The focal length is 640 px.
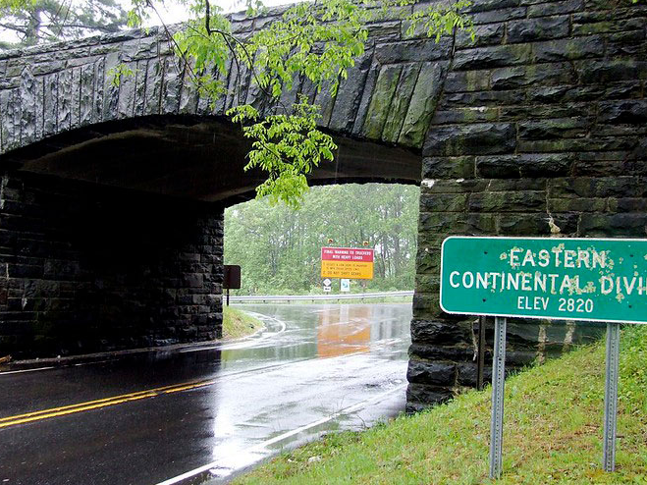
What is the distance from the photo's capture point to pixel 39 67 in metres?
11.7

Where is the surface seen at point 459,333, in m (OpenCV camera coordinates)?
(1.62, 1.08, 7.66)

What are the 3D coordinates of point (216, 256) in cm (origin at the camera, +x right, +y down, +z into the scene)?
(-300, 40, 1806)

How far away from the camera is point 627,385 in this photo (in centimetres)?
538

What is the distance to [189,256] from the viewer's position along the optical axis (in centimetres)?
1710

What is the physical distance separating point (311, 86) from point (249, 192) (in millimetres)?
8605

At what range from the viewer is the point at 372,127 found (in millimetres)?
8606

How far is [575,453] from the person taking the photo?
4.43 m

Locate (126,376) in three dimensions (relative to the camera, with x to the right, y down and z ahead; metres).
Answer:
(-3.50, 2.38, 11.40)

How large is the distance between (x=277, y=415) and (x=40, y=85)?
743 centimetres

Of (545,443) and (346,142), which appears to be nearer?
(545,443)

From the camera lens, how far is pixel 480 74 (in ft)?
25.9

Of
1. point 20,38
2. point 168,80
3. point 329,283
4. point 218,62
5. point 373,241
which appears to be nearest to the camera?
point 218,62

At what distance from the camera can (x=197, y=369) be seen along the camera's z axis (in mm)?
12349

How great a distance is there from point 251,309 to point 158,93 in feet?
84.6

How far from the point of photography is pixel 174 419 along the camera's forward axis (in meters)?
8.06

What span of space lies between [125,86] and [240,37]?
2.30 m

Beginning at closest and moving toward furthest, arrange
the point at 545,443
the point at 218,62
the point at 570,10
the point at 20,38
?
the point at 545,443, the point at 218,62, the point at 570,10, the point at 20,38

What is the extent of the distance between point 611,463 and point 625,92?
15.1ft

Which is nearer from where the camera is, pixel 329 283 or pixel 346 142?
pixel 346 142

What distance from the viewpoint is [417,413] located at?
286 inches

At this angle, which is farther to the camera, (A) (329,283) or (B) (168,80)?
(A) (329,283)

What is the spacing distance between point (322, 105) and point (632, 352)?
16.6 ft
